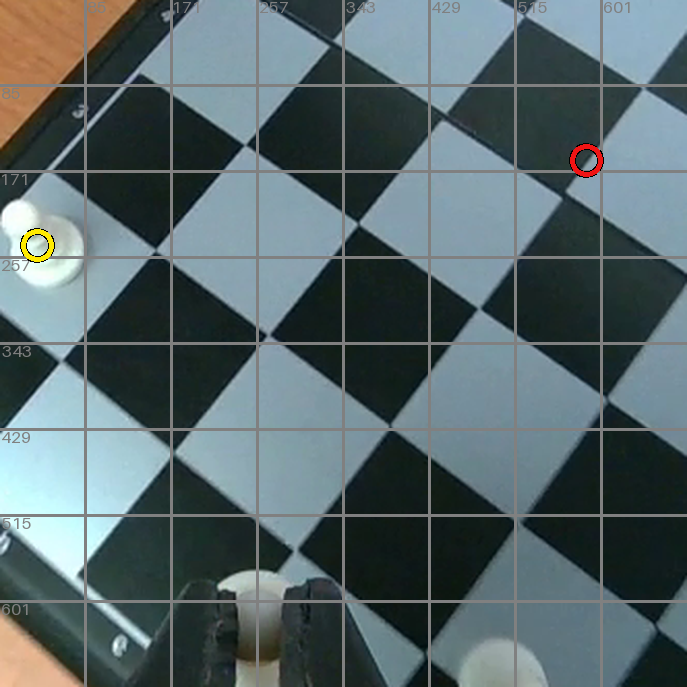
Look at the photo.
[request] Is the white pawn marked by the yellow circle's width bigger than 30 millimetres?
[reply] nope
